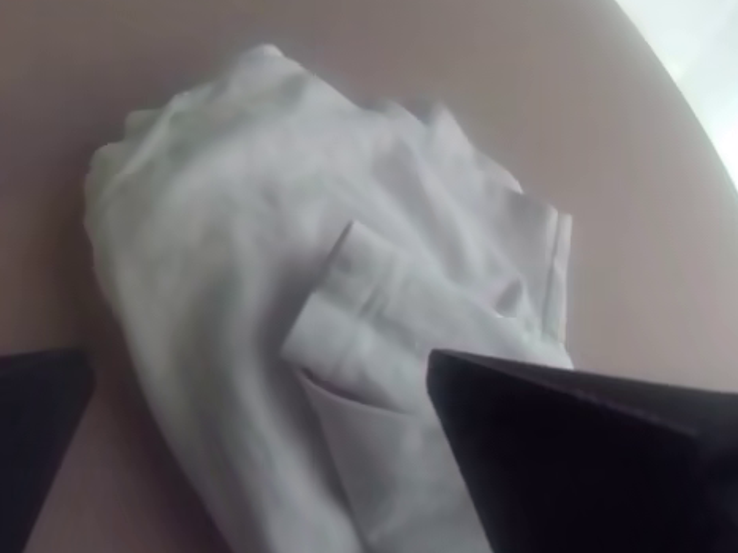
The vector from the spot at pixel column 294, row 367 to the shirt at column 215, row 226 has a length of 6.8 cm.
The distance from the spot at pixel column 594, row 43 to the spot at pixel column 54, row 400 is 52.2 cm.
Looking through the camera, the spot at pixel column 294, row 367 is about 20.7 cm away.
The camera is separated from the shirt at column 215, row 226 by 22.1 cm.
Looking at the spot at pixel column 54, row 400 and the spot at pixel column 184, row 534, the camera sits closer to the spot at pixel column 54, row 400.
